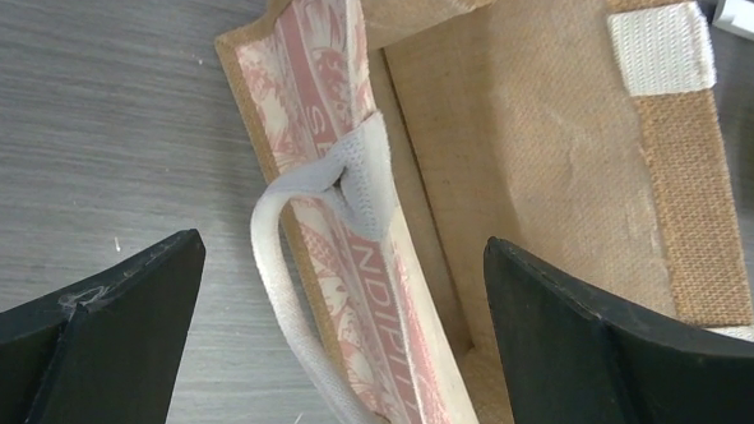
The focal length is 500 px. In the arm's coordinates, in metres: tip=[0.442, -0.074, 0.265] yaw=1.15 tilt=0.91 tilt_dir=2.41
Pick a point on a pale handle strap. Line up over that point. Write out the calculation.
Pale handle strap: at (340, 179)
Going straight down, the gripper lands at: (227, 198)
Offset right in the picture ≈ 0.008 m
Offset up in the picture ≈ 0.019 m
Picture right, in the arm's axes = (cos(yaw), sin(yaw)) = (cos(1.15), sin(1.15)) = (0.408, 0.913)
Picture up, in the arm's axes = (-sin(yaw), cos(yaw)) = (-0.913, 0.408)
Move = offset right * picture right + offset up * picture up = 0.008 * (0.408, 0.913) + 0.019 * (-0.913, 0.408) = (-0.014, 0.015) m
Goal = tip + move = (0.442, -0.074) + (-0.014, 0.015) = (0.428, -0.059) m
Length of the move = sqrt((-0.014)^2 + 0.015^2) = 0.021 m
Lined up to begin with (within 0.02 m)? 0.021 >= 0.02, so no
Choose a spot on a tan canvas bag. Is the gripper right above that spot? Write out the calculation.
Tan canvas bag: at (523, 45)
Going straight down, the gripper lands at: (227, 198)
Offset right in the picture ≈ 0.124 m
Offset up in the picture ≈ 0.086 m
Picture right, in the arm's axes = (cos(yaw), sin(yaw)) = (cos(1.15), sin(1.15)) = (0.408, 0.913)
Picture up, in the arm's axes = (-sin(yaw), cos(yaw)) = (-0.913, 0.408)
Move = offset right * picture right + offset up * picture up = 0.124 * (0.408, 0.913) + 0.086 * (-0.913, 0.408) = (-0.028, 0.148) m
Goal = tip + move = (0.442, -0.074) + (-0.028, 0.148) = (0.414, 0.074) m
Length of the move = sqrt((-0.028)^2 + 0.148^2) = 0.151 m
Lined up (within 0.02 m)? 0.151 >= 0.02, so no
